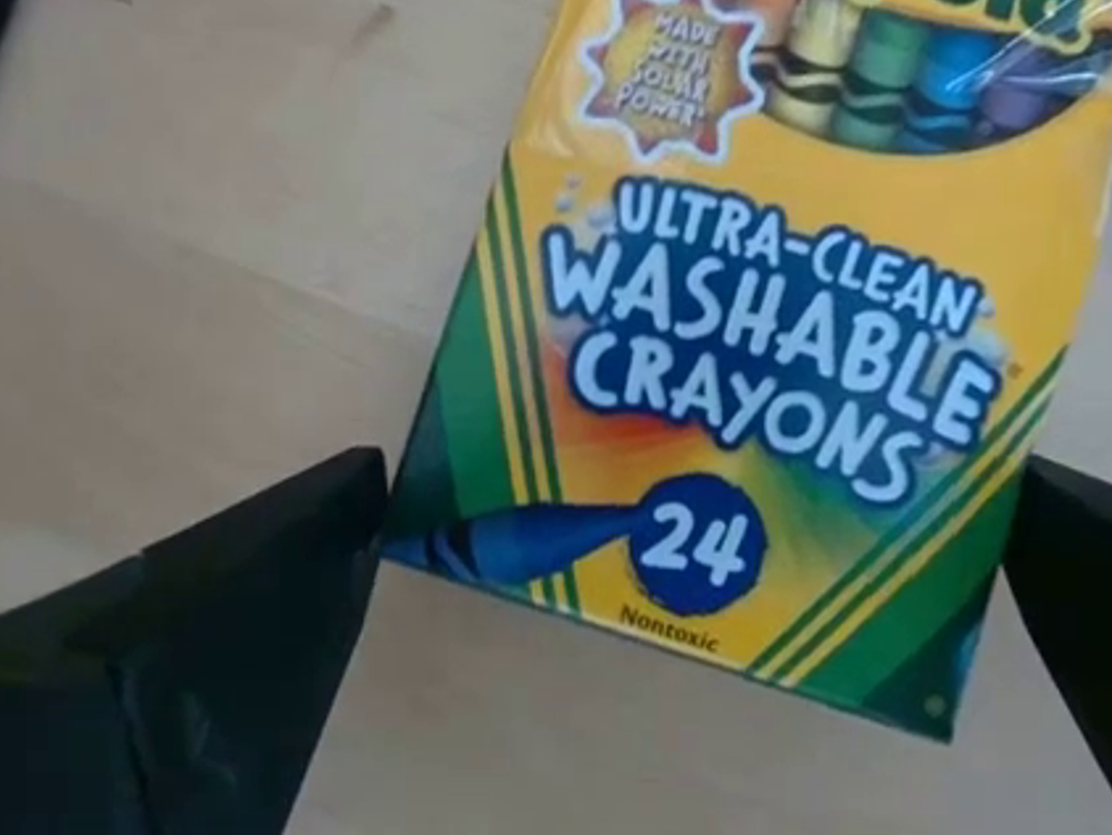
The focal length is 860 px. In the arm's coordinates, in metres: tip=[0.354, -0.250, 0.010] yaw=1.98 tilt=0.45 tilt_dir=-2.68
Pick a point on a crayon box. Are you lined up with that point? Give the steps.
Crayon box: at (789, 312)
Where the gripper would land: (693, 504)
Offset right in the picture ~ 0.010 m
Offset up in the picture ~ 0.023 m
Picture right, in the arm's axes = (cos(yaw), sin(yaw)) = (cos(1.98), sin(1.98)) = (-0.398, 0.917)
Picture up, in the arm's axes = (-sin(yaw), cos(yaw)) = (-0.917, -0.398)
Move = offset right * picture right + offset up * picture up = 0.010 * (-0.398, 0.917) + 0.023 * (-0.917, -0.398) = (-0.025, 0.000) m
New position = tip + move = (0.354, -0.250) + (-0.025, 0.000) = (0.329, -0.250) m
Distance to move = sqrt((-0.025)**2 + 0.000**2) = 0.025 m
Lined up (within 0.02 m)? 0.025 >= 0.02, so no
